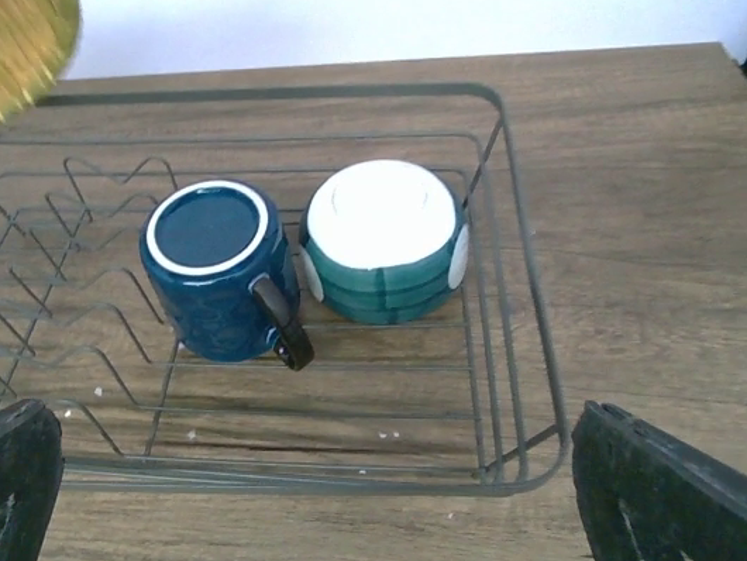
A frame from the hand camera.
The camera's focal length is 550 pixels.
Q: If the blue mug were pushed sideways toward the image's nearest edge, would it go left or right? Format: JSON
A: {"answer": "left"}
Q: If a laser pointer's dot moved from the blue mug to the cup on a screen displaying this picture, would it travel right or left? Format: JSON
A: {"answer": "right"}
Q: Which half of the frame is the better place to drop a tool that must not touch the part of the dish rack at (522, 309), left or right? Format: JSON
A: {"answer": "left"}
